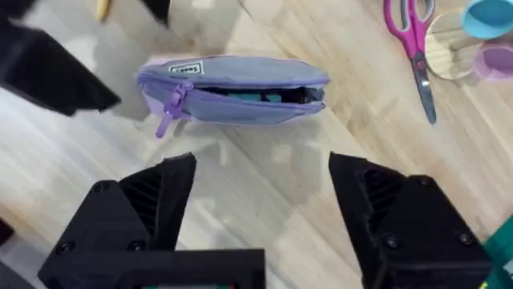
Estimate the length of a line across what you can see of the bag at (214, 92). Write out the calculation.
Actual size ≈ 22.2 cm
Edge pixels: (147, 101), (329, 79)
Size in the image = √((329 - 147)² + (101 - 79)²) = 183 px
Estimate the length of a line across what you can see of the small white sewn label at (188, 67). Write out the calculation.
Actual size ≈ 3.7 cm
Edge pixels: (169, 67), (203, 67)
Size in the image = 203 - 169 = 34 px
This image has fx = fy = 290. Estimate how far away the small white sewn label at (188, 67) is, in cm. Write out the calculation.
Depth = focal length · actual size / size in the image = 290 · 3.7 / 34 = 31.6 cm
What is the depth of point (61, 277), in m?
0.096
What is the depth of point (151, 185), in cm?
15.0
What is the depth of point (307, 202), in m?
0.433
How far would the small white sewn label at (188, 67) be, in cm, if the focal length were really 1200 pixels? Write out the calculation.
Depth = focal length · actual size / size in the image = 1200 · 3.7 / 34 = 130.6 cm
